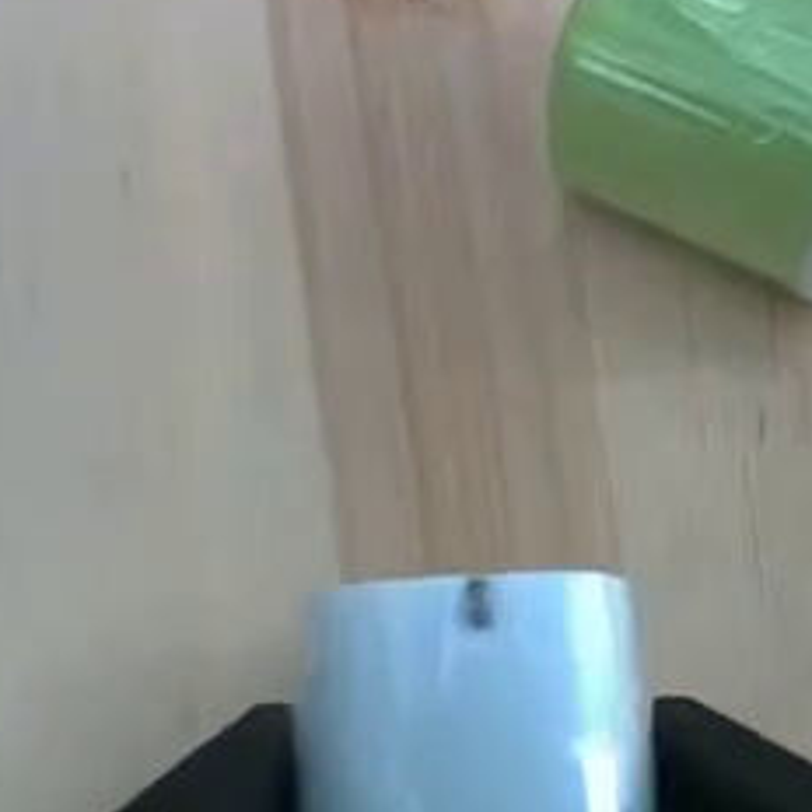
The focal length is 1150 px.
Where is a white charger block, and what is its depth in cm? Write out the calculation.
Pixel: (470, 722)
Endpoints: (303, 808), (649, 792)
Span in the image = sqrt((649 - 303)**2 + (808 - 792)**2) = 346 px
Physical span ~ 2.9 cm
Distance = focal length * physical span / span in the image = 1150 * 2.9 / 346 = 9.6 cm
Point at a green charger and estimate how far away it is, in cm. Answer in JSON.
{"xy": [782, 75], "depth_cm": 9.4}
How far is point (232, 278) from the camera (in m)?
0.129
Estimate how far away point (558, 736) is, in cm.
9.1
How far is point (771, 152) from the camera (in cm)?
9.7
